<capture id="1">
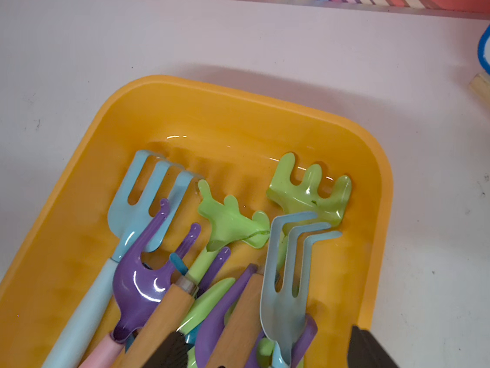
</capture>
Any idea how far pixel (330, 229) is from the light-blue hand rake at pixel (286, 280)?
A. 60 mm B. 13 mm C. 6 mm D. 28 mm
A
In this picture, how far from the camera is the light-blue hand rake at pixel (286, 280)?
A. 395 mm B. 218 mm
B
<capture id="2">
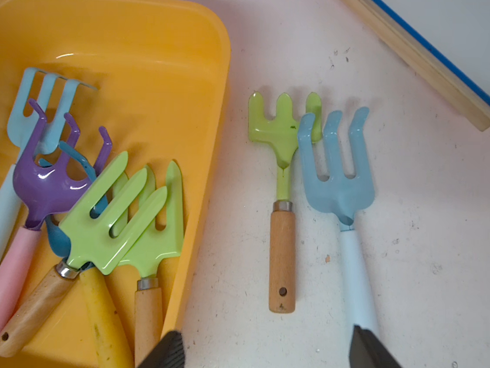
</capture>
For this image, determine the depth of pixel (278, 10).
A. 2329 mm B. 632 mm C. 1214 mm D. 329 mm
D
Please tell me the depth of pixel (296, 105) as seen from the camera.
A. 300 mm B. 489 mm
A
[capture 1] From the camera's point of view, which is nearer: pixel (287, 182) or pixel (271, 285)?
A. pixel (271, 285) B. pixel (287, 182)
A
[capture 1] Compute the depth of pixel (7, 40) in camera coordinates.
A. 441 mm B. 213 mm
A
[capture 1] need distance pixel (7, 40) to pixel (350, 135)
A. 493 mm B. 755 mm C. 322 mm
A
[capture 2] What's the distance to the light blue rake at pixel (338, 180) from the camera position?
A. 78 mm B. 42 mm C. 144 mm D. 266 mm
D
